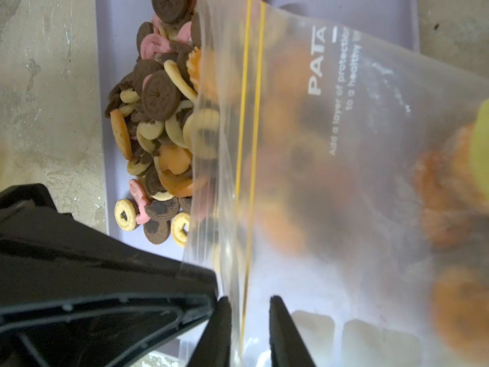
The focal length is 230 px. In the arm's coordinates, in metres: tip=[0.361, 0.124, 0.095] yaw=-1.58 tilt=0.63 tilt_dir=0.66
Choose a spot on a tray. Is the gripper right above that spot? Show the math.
Tray: at (367, 2)
Spot straight below the gripper: (293, 256)
Gap right in the picture: about 0.046 m
Gap up in the picture: about 0.155 m
Picture right, in the arm's axes = (cos(yaw), sin(yaw)) = (cos(-1.58), sin(-1.58)) = (-0.009, -1.000)
Picture up, in the arm's axes = (-sin(yaw), cos(yaw)) = (1.000, -0.009)
Move = gap right * picture right + gap up * picture up = 0.046 * (-0.009, -1.000) + 0.155 * (1.000, -0.009) = (0.155, -0.047) m
Goal = tip + move = (0.361, 0.124) + (0.155, -0.047) = (0.516, 0.077) m
Distance to move = sqrt(0.155^2 + (-0.047)^2) = 0.162 m
Lined up (within 0.02 m)? 0.162 >= 0.02, so no
